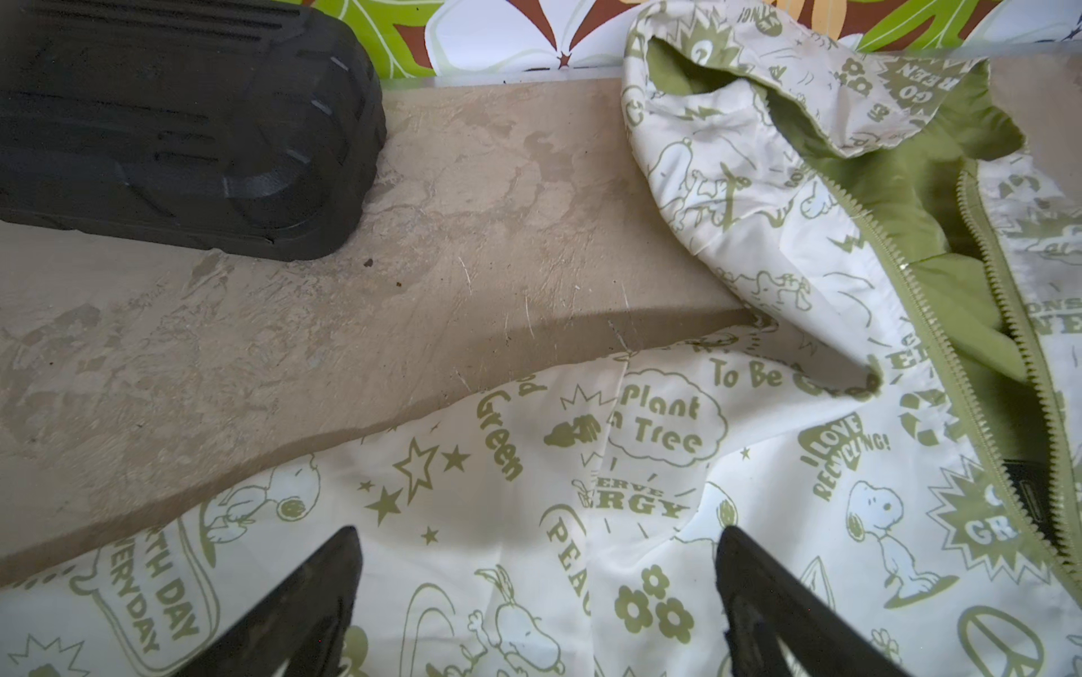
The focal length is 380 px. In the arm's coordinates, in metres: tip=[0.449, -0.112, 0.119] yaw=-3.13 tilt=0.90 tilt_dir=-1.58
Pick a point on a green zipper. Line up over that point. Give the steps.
Green zipper: pixel (926, 325)
Where the gripper would land: (535, 539)
Gap right in the picture ≈ 0.192 m
Gap up in the picture ≈ 0.087 m
Picture right, in the arm's axes = (cos(yaw), sin(yaw)) = (cos(-3.13), sin(-3.13)) = (-1.000, -0.012)
Picture up, in the arm's axes = (-sin(yaw), cos(yaw)) = (0.012, -1.000)
Move = gap right × picture right + gap up × picture up = 0.192 × (-1.000, -0.012) + 0.087 × (0.012, -1.000) = (-0.191, -0.089) m
New position = tip + move = (0.449, -0.112) + (-0.191, -0.089) = (0.258, -0.201) m
Distance to move = √((-0.191)² + (-0.089)²) = 0.211 m
Lined up before moving (within 0.02 m)? 0.211 ≥ 0.02, so no
